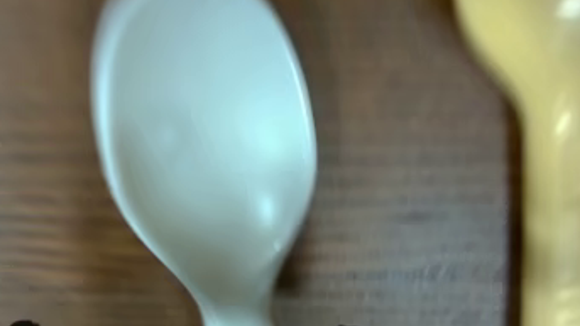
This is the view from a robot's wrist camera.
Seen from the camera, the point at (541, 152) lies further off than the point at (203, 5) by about 1.1 inches.
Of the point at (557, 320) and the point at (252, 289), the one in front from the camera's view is the point at (252, 289).
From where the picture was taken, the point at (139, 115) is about 3.1 inches away.
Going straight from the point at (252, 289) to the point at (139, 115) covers 1.5 inches.
